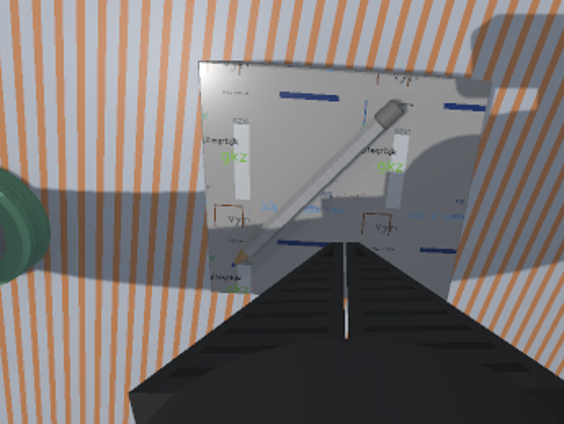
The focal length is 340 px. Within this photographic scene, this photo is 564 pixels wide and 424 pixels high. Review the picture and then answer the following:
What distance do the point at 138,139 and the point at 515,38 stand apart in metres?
0.25

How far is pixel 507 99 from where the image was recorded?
0.635ft

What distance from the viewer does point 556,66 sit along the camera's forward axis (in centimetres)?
18.1

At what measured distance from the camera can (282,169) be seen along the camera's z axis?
6.31 inches

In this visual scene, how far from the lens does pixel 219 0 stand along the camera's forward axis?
198mm

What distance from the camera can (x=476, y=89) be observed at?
0.13 m

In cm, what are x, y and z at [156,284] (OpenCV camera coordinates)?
(-9.2, 5.2, 29.0)

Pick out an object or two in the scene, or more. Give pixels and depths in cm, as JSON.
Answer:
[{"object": "pencil", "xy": [321, 180], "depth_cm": 15.1}, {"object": "box", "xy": [368, 198], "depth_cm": 16.0}]

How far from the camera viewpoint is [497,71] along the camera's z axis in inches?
7.39

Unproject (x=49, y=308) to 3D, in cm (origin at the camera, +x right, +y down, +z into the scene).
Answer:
(-17.7, 7.2, 31.2)

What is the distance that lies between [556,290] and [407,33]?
0.23m

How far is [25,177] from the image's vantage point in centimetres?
26.5

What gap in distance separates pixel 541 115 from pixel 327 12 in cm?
15.4

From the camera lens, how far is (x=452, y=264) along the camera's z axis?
16.9 centimetres
